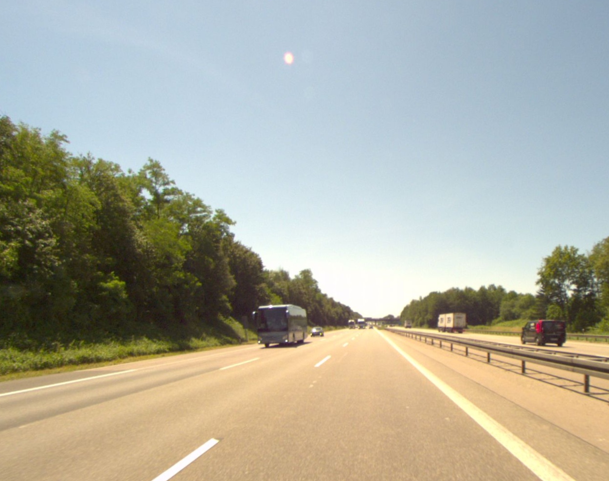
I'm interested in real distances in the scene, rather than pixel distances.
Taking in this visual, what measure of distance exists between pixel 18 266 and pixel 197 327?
21.6m

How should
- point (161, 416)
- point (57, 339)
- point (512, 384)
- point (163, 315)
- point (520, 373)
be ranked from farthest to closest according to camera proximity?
point (163, 315) → point (57, 339) → point (520, 373) → point (512, 384) → point (161, 416)

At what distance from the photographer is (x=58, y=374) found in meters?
19.3

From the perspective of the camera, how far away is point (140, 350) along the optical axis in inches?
1157

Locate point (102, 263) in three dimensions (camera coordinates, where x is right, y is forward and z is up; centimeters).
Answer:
(-1585, 3872, -230)

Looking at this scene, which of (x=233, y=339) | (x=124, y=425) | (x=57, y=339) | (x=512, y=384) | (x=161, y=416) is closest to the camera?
(x=124, y=425)

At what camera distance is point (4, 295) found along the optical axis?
23.6 metres

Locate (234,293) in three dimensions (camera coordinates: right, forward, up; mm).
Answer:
(-9658, 65453, -8010)

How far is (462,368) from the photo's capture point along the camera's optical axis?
584 inches

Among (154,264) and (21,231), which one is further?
(154,264)

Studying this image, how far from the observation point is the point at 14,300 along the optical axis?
79.7ft

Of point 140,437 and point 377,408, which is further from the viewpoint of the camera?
point 377,408

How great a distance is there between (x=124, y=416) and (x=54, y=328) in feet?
67.6

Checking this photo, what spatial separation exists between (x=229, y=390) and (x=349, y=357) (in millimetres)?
11174

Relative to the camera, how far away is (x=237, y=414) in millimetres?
8472

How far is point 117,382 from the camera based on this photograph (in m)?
15.3

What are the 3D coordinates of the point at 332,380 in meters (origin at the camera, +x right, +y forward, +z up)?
(0.88, 12.95, -4.25)

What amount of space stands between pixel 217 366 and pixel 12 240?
519 inches

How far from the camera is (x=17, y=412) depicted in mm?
10093

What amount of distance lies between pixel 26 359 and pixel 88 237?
12.3 meters

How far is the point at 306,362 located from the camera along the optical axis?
65.8 feet

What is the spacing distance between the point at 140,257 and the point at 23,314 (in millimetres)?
12105

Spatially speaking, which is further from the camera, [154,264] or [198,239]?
[198,239]
